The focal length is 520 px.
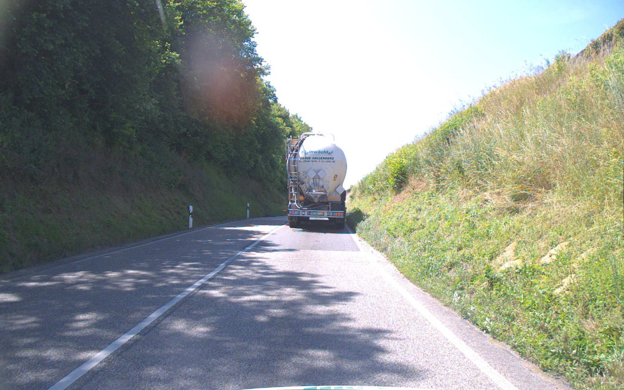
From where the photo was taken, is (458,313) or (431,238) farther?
(431,238)

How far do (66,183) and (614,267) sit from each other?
14619 millimetres

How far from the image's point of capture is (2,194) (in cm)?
1189

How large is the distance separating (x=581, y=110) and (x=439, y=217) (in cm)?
346

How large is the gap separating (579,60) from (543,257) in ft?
29.1

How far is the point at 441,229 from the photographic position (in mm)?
10879

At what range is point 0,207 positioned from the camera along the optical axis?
11.7 m

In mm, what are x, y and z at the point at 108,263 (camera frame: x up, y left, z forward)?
(-1399, 4284, 10757)

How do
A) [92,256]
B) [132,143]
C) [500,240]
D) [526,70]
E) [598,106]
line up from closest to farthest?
[500,240] → [598,106] → [92,256] → [526,70] → [132,143]

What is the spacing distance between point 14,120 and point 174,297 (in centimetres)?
914

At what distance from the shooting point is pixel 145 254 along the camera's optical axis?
1242 cm

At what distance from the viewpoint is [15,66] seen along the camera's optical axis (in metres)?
15.1

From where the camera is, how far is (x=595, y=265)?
5957 millimetres

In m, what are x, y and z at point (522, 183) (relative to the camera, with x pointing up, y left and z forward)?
(0.14, -3.63, 9.28)

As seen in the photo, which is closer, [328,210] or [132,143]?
[328,210]

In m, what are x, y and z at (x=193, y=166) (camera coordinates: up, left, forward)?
(1.40, 7.29, 30.84)

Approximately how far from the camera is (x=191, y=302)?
7092 mm

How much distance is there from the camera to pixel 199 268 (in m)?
10.2

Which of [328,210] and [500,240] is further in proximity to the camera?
[328,210]

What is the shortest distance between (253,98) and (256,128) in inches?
387

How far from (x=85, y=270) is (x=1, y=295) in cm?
230

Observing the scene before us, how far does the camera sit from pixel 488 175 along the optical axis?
11050 millimetres

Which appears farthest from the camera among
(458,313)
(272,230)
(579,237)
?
(272,230)
